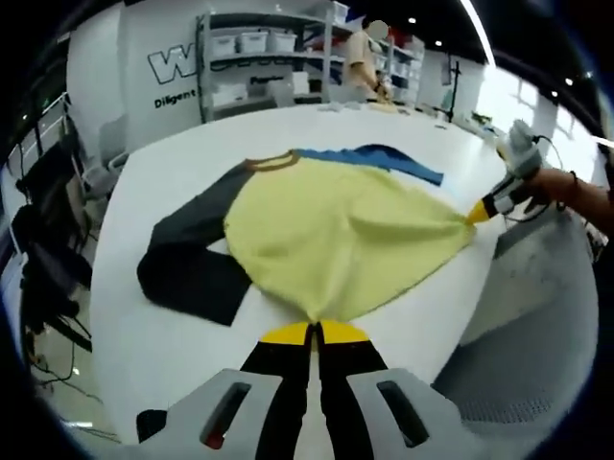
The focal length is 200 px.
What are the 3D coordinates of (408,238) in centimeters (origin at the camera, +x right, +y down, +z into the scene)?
(14.0, 1.2, 27.2)

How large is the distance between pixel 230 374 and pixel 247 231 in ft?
0.771

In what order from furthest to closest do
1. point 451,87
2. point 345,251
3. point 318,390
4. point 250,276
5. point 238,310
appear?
1. point 451,87
2. point 345,251
3. point 250,276
4. point 238,310
5. point 318,390

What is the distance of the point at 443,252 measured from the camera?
0.258 meters

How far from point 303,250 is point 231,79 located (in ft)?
9.035

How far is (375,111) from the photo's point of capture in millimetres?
1132

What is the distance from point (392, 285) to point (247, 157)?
437 mm

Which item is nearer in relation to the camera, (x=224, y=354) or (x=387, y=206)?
(x=224, y=354)

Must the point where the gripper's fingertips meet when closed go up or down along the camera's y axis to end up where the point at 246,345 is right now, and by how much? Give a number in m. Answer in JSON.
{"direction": "down", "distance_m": 0.062}

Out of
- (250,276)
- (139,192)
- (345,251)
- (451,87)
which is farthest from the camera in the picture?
(451,87)

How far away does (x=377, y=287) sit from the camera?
0.718 ft

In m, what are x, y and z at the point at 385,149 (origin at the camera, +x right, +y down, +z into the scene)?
(0.204, -0.225, 0.508)

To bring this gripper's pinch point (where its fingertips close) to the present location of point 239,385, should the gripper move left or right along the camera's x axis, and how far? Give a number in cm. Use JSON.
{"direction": "left", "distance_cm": 2.2}

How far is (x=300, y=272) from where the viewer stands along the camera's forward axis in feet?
0.757

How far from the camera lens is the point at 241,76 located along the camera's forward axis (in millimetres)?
1977

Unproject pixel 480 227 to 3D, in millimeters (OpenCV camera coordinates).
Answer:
(342, -5, 309)

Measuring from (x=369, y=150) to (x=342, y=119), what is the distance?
44.7 cm

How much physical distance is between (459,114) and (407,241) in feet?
12.110

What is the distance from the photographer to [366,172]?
412 millimetres

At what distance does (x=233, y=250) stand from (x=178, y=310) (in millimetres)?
104

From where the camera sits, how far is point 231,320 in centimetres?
18.5

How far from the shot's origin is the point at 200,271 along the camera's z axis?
22.0 cm

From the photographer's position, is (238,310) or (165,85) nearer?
(238,310)

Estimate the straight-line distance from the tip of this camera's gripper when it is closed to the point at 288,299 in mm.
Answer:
84

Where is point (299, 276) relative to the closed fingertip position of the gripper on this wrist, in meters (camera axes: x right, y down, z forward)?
(-0.011, 0.002, 0.102)

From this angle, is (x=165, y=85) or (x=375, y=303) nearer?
(x=375, y=303)

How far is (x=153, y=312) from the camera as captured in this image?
17.5 cm
